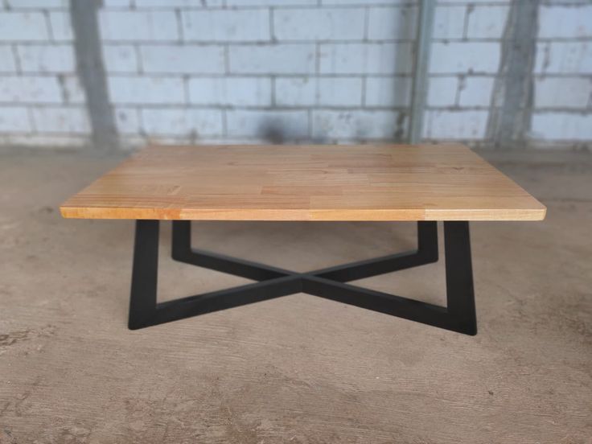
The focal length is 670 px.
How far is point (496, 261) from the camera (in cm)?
193.2
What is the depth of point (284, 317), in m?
1.647
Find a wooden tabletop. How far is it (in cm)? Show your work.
Position in the image: (306, 185)
Opposite edges: (64, 205), (543, 205)
Span in pixels = 543 - 64 = 479 px
Actual span: about 109.0 cm
Depth = focal length * actual span / span in pixels = 670 * 109.0 / 479 = 152.5 cm
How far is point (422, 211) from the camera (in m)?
1.380
